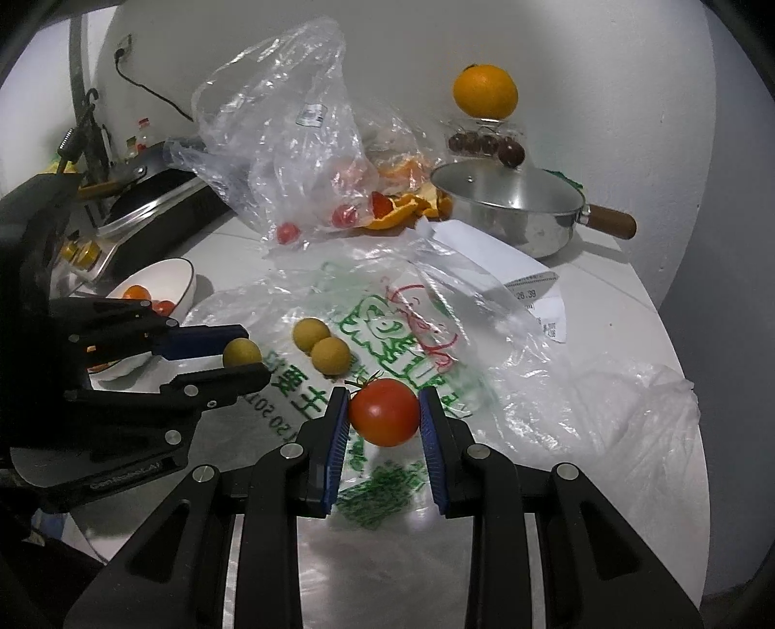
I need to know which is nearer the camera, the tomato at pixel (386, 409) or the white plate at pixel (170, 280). The tomato
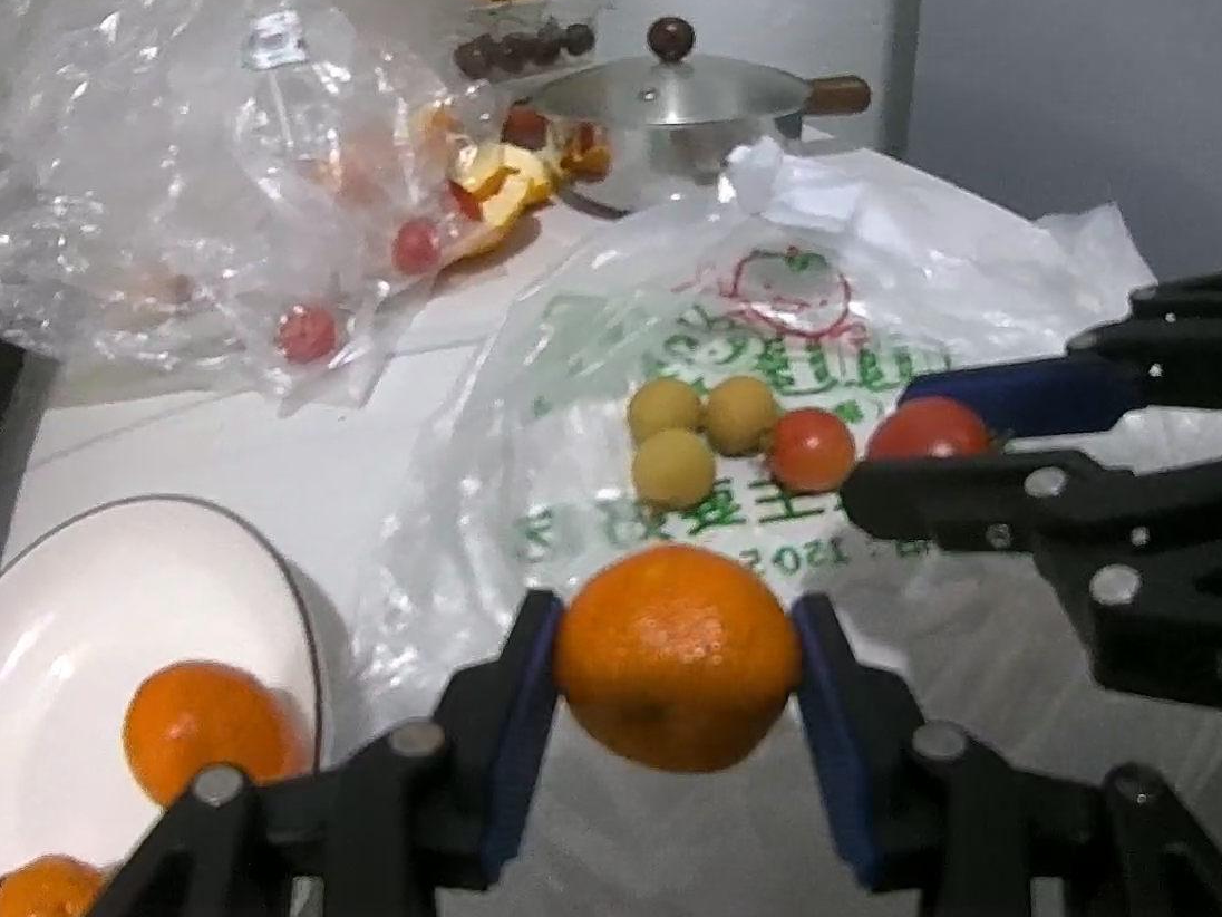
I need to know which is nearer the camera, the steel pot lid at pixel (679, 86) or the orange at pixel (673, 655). The orange
